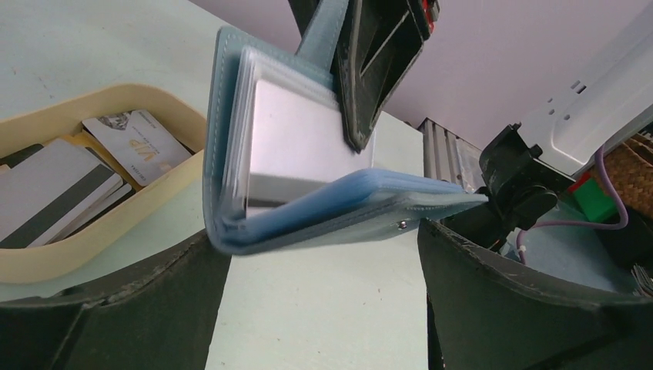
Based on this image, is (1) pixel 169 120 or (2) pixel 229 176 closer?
(2) pixel 229 176

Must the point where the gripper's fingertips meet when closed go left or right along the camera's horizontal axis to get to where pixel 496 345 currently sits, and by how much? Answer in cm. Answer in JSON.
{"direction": "right", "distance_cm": 4.3}

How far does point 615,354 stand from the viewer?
0.051 meters

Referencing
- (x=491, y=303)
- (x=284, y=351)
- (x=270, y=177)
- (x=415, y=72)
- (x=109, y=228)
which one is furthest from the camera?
(x=415, y=72)

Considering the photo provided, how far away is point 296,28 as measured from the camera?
615mm

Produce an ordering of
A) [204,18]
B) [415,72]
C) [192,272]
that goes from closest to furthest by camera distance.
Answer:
1. [192,272]
2. [204,18]
3. [415,72]

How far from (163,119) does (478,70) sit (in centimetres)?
54.9

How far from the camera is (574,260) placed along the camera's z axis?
21.09 inches

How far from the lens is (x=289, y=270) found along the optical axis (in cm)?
28.9

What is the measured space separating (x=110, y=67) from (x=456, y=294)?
41.9cm

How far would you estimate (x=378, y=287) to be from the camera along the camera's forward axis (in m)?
0.321

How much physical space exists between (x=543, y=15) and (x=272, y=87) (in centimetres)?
61.2

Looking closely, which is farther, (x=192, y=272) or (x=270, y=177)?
(x=270, y=177)

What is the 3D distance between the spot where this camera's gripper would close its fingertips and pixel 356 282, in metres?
0.182

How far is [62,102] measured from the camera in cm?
24.9

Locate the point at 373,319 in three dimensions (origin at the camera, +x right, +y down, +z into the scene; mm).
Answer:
(40, 118, 294)

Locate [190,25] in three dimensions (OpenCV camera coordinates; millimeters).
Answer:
(-215, -251, 513)

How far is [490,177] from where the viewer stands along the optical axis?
375mm

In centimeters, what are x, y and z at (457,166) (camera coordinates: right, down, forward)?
(23.1, -3.6, 59.2)

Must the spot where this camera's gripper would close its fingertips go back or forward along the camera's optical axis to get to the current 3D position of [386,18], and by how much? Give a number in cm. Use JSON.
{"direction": "forward", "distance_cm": 3.2}

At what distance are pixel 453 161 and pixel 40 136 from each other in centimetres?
56.8

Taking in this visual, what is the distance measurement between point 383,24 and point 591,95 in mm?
238

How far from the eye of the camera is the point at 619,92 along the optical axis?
0.927 feet

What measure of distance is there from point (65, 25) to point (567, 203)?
89.1 cm

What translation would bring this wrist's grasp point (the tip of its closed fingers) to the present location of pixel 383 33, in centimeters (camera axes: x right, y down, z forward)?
(3.2, -10.0, 2.8)

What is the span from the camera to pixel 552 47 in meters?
0.567

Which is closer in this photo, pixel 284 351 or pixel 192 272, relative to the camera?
pixel 192 272
